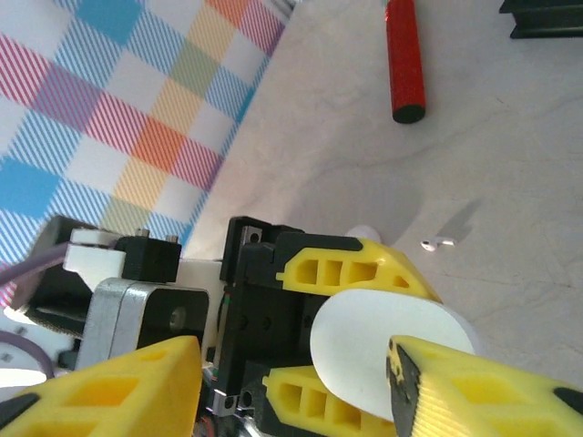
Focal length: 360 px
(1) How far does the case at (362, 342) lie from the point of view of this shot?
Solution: 0.127 meters
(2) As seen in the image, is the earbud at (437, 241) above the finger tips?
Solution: yes
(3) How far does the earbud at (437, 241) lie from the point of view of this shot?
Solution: 0.367 meters
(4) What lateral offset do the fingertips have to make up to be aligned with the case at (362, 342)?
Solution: right: 0.025 meters
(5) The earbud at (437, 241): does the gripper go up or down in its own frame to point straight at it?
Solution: down
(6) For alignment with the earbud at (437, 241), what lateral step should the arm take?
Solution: right: 0.152 meters
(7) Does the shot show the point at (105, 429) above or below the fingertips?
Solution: below
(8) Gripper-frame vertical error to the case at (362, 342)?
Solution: down: 0.023 meters
